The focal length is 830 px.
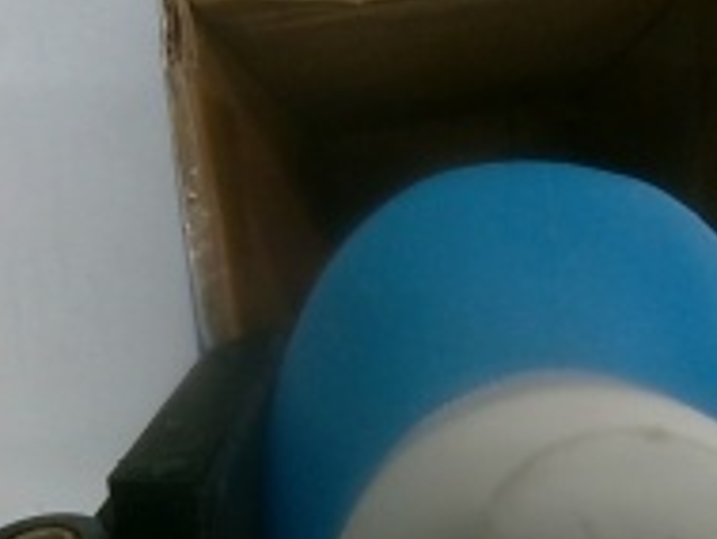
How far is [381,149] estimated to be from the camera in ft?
0.97

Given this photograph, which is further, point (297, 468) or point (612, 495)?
point (297, 468)

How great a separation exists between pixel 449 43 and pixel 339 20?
35 mm

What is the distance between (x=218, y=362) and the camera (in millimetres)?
96

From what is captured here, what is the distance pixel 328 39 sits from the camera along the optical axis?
0.534 feet

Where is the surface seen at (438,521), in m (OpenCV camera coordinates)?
(0.006, 0.018, 0.056)

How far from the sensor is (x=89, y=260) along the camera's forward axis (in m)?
0.32

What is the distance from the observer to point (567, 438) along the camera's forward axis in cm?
5.7

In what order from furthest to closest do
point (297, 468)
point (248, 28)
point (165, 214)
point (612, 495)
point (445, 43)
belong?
1. point (165, 214)
2. point (445, 43)
3. point (248, 28)
4. point (297, 468)
5. point (612, 495)

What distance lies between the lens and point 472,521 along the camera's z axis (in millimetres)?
55

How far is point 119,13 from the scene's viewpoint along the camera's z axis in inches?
12.54

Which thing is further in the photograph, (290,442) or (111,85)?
(111,85)

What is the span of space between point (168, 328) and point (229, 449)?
24.6cm

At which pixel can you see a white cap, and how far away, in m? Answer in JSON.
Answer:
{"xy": [536, 449], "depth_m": 0.056}

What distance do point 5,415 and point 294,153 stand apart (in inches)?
6.91

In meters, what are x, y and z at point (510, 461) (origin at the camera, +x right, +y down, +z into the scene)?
(0.011, 0.013, 0.056)

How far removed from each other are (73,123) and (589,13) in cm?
21.5

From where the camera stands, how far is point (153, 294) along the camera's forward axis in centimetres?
31.6
